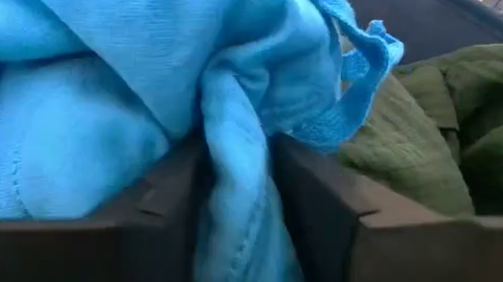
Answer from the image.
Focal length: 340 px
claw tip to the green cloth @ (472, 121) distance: 12.6 centimeters
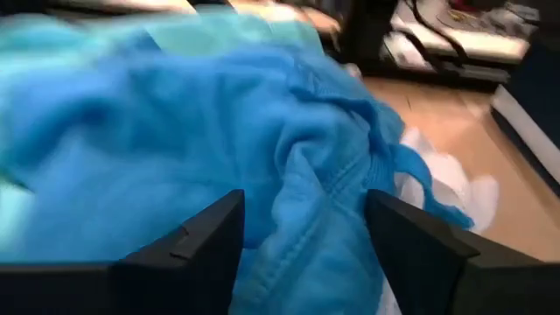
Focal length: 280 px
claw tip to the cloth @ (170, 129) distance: 9.1 centimeters
